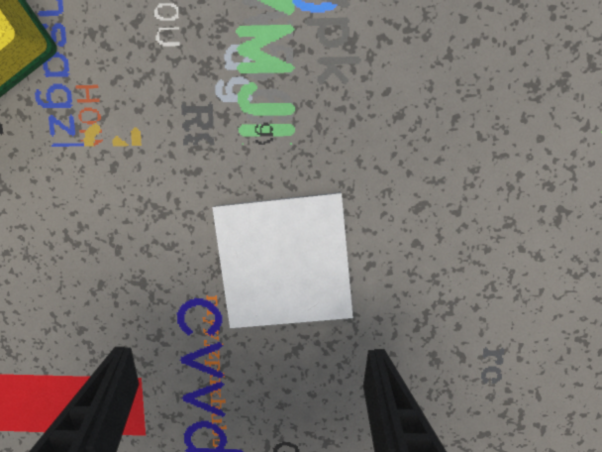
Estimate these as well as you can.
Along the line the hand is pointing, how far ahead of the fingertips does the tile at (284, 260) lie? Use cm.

4.4

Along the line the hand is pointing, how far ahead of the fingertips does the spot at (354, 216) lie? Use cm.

5.2

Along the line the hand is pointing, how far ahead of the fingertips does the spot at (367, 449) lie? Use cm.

1.6

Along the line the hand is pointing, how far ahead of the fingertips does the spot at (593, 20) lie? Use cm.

7.2

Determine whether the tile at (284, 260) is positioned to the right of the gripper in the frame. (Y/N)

Y

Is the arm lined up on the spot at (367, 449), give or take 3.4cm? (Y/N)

N

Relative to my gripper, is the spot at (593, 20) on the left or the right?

right

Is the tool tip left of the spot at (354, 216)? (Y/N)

Y

